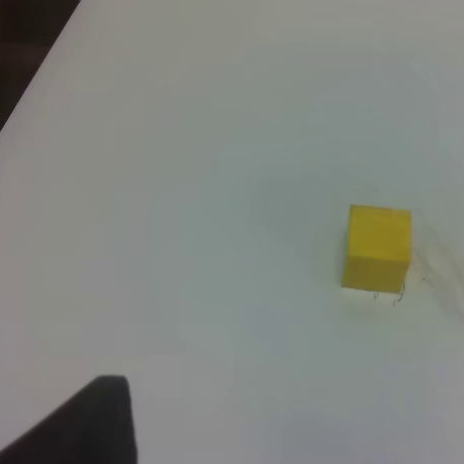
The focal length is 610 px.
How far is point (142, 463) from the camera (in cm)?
34.4
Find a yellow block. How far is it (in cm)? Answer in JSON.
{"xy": [379, 246], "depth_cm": 36.6}
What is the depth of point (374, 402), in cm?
36.4
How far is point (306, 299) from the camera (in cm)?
40.3
